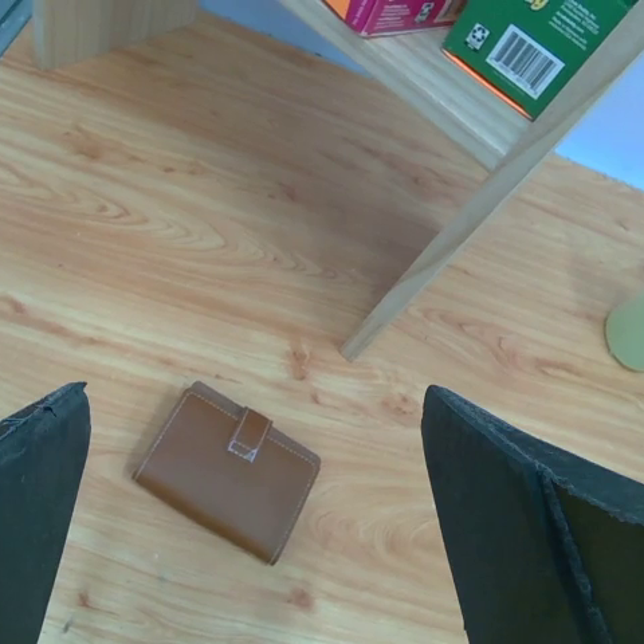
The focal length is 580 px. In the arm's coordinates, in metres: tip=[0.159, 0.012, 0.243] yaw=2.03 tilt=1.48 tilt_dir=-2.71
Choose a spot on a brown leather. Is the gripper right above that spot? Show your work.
Brown leather: at (227, 470)
Going straight down, the gripper lands at: (136, 572)
Gap right in the image ≈ 0.048 m
Gap up in the image ≈ 0.060 m
Image right, in the arm's axes = (cos(yaw), sin(yaw)) = (cos(2.03), sin(2.03)) = (-0.443, 0.896)
Image up, in the arm's axes = (-sin(yaw), cos(yaw)) = (-0.896, -0.443)
Move = gap right × image right + gap up × image up = 0.048 × (-0.443, 0.896) + 0.060 × (-0.896, -0.443) = (-0.075, 0.016) m
Target = tip + move = (0.159, 0.012) + (-0.075, 0.016) = (0.084, 0.028) m
Distance to move = √((-0.075)² + 0.016²) = 0.077 m
Lined up (within 0.02 m)? 0.077 ≥ 0.02, so no
